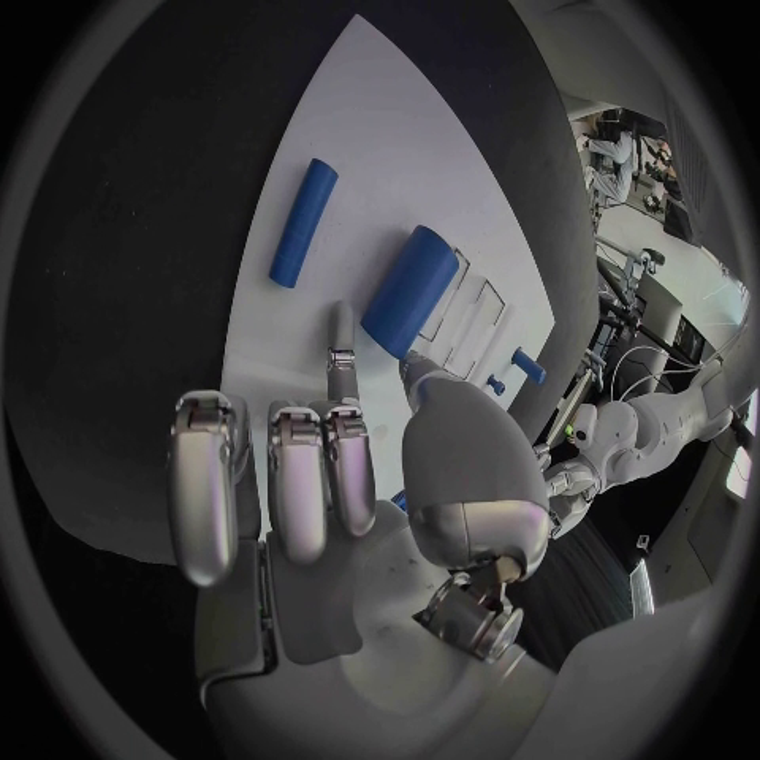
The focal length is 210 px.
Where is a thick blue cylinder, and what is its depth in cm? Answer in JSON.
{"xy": [409, 288], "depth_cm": 11.2}
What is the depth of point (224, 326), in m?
0.104
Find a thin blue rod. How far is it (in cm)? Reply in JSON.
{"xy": [303, 222], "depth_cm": 8.4}
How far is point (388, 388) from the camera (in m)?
0.174
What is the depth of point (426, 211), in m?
0.119
